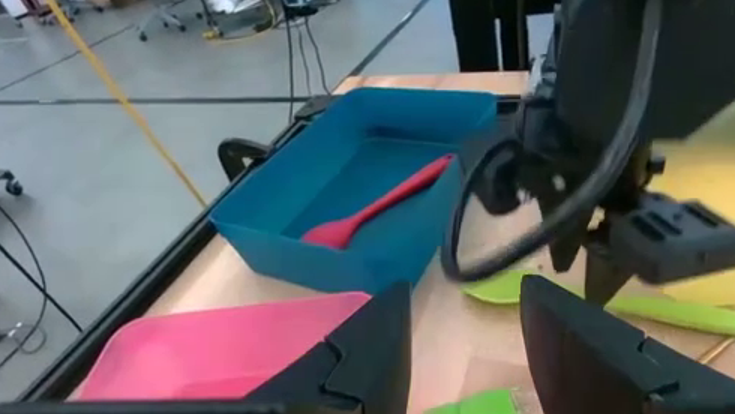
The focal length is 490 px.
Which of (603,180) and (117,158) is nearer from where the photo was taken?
(603,180)

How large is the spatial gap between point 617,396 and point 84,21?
260.67 inches

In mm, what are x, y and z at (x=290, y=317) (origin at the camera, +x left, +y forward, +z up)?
(52, 340, -76)

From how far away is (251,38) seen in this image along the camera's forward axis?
432.2cm

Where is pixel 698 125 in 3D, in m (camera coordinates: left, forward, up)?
(-0.119, 0.162, 0.029)

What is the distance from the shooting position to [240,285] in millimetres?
465

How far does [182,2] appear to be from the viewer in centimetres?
536.8

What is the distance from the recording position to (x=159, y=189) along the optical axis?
2.625 m

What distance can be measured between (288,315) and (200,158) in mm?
2608

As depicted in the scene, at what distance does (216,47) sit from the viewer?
14.263 ft

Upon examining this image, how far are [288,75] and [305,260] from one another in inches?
125.42

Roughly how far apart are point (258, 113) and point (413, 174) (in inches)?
107.69

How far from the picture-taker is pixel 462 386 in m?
0.324

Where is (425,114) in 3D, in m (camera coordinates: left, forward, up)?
(-0.067, 0.551, 0.105)

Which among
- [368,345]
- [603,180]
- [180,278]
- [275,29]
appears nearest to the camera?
[368,345]

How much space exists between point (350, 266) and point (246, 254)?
0.397ft

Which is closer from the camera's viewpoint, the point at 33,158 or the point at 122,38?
the point at 33,158

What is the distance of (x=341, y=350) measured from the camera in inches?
2.84

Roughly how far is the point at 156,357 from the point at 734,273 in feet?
1.326

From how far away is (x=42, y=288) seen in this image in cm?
214.3

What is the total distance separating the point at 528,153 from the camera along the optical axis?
0.774 ft

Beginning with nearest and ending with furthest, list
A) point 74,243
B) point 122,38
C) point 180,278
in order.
point 180,278
point 74,243
point 122,38

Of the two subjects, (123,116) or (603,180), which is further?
(123,116)
